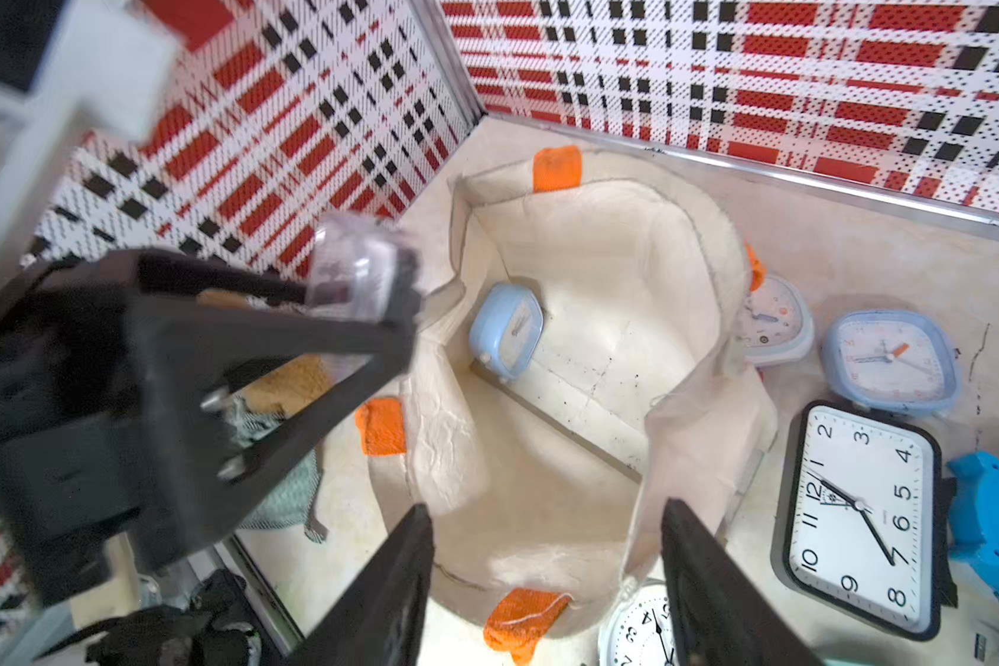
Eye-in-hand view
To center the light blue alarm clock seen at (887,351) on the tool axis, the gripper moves 323 mm to the right and 114 mm down.
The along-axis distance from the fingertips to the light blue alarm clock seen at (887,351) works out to 254 mm.
